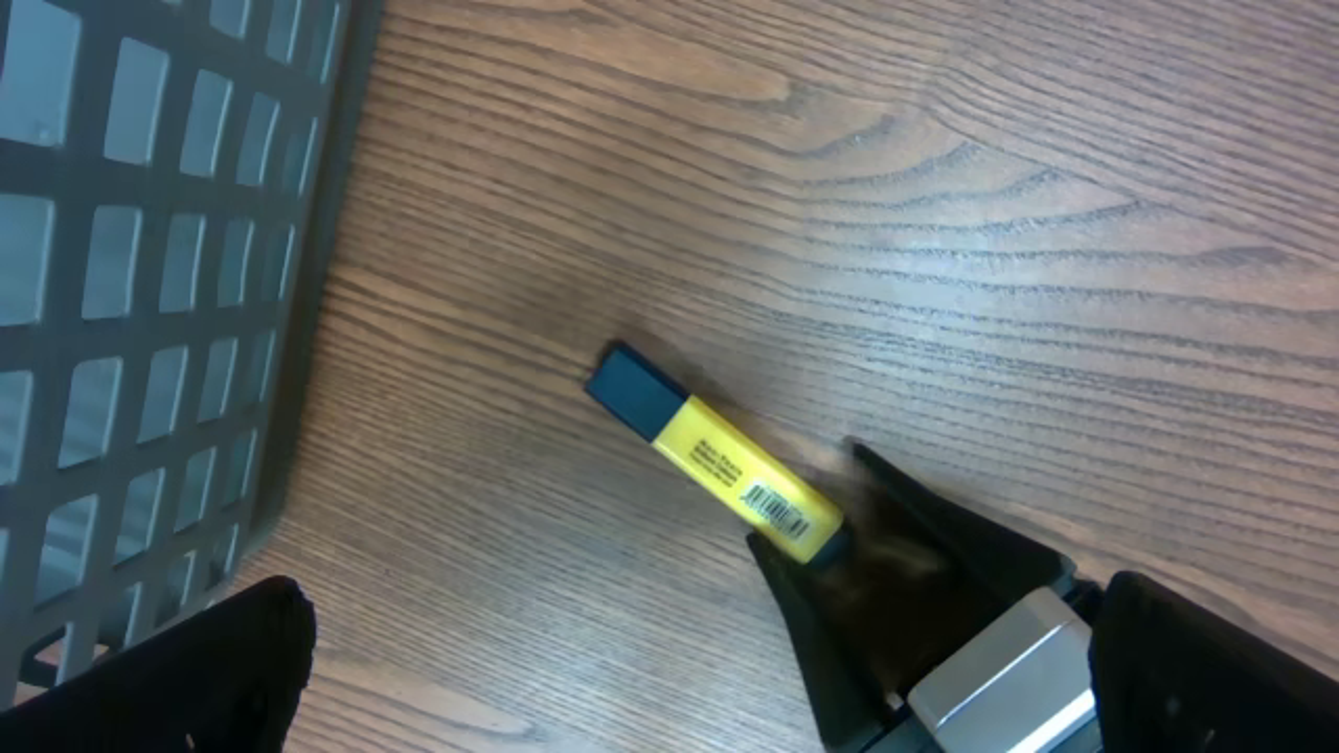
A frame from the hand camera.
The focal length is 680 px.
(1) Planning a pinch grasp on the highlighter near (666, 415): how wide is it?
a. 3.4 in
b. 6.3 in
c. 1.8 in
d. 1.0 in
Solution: d.
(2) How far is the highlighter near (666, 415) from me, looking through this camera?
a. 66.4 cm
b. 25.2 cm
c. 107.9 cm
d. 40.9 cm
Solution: b.
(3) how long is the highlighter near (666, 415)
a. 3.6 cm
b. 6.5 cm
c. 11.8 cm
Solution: c.
